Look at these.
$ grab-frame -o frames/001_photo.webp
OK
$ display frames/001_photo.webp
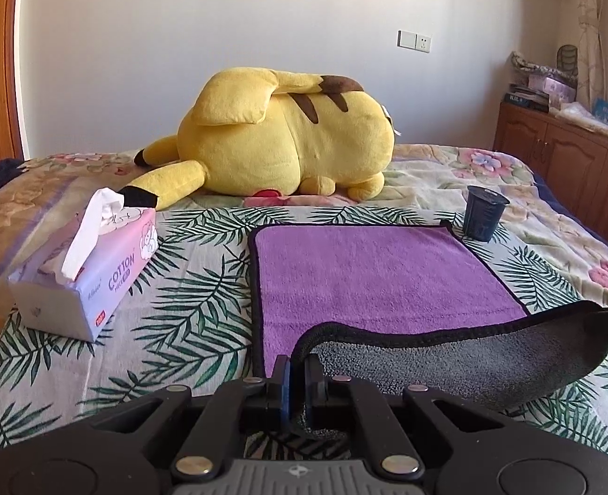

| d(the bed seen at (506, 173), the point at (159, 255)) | 36 inches |
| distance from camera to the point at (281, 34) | 52 inches |
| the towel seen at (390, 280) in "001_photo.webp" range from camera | 14 inches |
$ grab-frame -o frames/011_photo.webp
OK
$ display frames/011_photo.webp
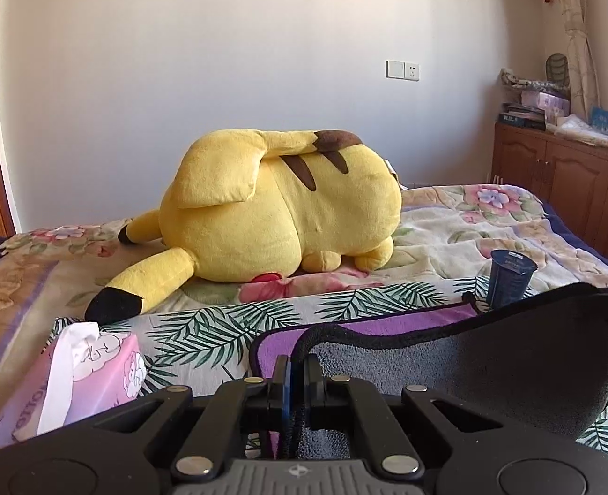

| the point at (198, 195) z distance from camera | 17 inches |
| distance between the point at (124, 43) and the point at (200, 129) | 21 inches |
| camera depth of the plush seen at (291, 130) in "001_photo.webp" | 22 inches |
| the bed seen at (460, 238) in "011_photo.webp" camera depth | 27 inches |
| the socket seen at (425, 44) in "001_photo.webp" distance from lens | 55 inches |
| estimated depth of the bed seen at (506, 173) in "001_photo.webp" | 34 inches |
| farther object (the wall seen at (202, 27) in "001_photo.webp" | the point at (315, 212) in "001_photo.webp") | the wall seen at (202, 27) in "001_photo.webp" |
